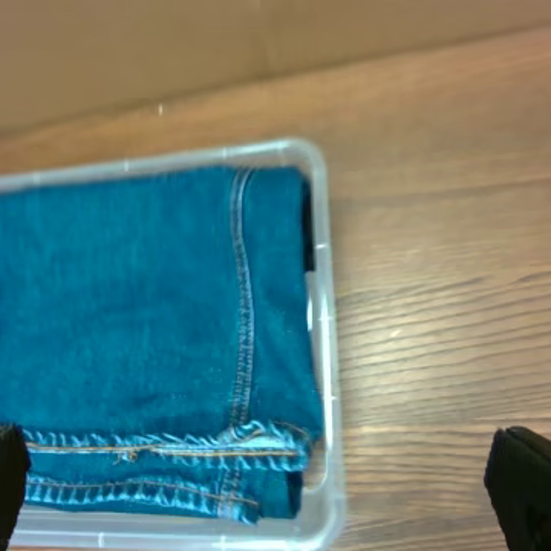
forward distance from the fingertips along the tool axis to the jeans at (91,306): 0.26 m
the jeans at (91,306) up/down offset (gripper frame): down 0.11 m
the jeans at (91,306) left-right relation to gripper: left
